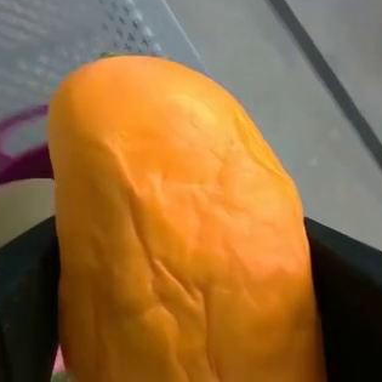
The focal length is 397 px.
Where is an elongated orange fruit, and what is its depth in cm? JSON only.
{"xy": [178, 225], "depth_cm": 6.9}
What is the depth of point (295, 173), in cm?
145.1
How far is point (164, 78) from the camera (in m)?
0.08
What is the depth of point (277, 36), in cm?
163.3
